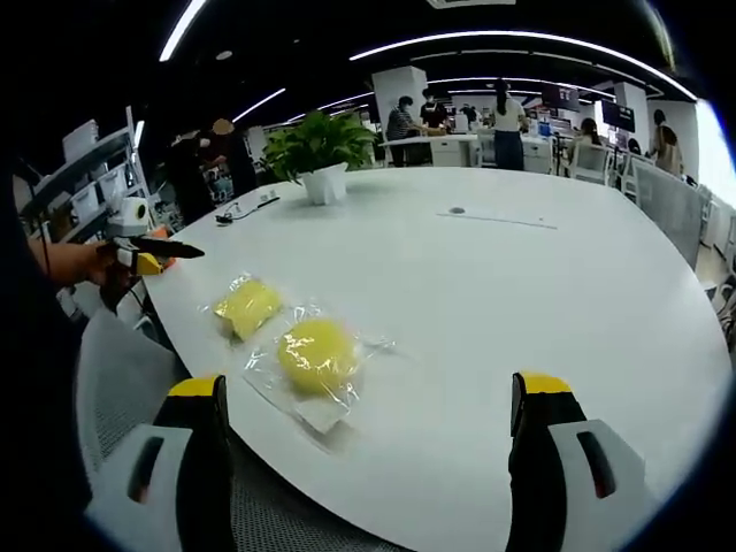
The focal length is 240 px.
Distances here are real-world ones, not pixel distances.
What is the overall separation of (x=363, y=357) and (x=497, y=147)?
2707mm

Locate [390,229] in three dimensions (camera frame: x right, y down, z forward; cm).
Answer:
(4.5, -9.1, 52.4)

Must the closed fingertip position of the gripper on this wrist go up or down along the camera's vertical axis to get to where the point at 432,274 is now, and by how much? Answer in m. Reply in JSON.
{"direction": "up", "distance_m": 0.051}

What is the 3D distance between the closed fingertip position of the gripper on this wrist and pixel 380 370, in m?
0.120

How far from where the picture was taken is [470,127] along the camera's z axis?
4.206 metres

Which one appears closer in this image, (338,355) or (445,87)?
(338,355)

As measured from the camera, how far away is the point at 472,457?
0.140 m

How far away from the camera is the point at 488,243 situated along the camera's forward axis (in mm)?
402

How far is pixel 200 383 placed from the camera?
0.077 meters

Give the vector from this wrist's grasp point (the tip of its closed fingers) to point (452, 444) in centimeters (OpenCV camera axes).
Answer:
(5.7, 8.9, 2.7)

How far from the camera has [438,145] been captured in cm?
272.6

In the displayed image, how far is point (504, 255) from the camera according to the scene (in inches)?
14.19

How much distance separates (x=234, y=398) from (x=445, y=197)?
66.9 centimetres

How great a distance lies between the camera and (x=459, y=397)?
19.2 centimetres

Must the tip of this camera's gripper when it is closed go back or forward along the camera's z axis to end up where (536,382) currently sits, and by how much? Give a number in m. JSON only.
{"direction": "back", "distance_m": 0.048}

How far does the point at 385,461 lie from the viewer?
0.506 feet

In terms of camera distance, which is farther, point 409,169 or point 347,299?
point 409,169

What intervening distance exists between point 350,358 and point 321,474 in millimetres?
117

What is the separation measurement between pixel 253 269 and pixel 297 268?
0.398 ft

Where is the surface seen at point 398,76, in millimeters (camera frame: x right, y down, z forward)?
(640, -4376, 4119)

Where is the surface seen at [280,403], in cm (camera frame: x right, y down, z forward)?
(-9.5, 14.0, 21.7)

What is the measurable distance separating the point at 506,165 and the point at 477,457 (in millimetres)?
2770

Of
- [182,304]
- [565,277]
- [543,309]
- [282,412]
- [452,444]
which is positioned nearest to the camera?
[452,444]

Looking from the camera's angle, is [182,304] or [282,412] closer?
[282,412]

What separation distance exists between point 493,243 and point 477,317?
0.644 ft

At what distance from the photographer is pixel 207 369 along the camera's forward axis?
0.868ft

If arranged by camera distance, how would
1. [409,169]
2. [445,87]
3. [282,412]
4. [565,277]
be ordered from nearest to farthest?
[282,412] → [565,277] → [409,169] → [445,87]
